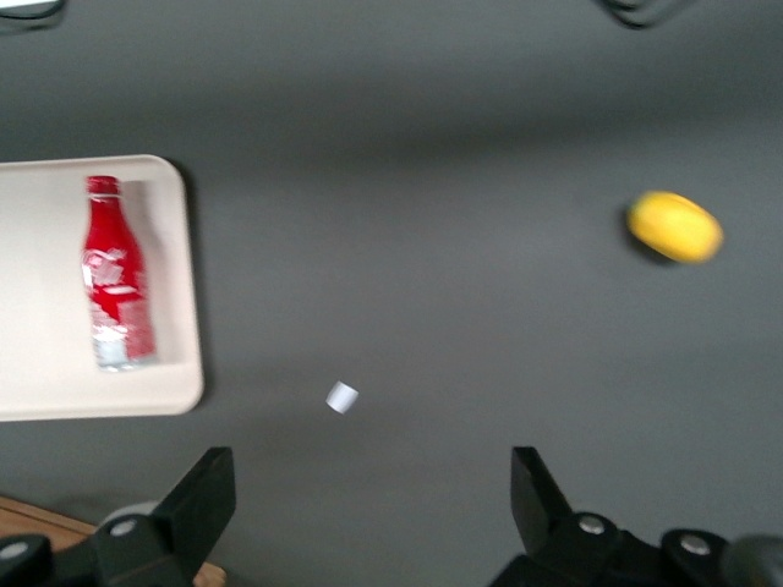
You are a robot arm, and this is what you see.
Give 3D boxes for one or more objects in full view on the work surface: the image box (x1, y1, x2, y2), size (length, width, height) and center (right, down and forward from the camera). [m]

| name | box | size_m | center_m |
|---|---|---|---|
| yellow lemon | [628, 191, 723, 263] | [0.087, 0.054, 0.042] | [0.275, -0.064, 0.459] |

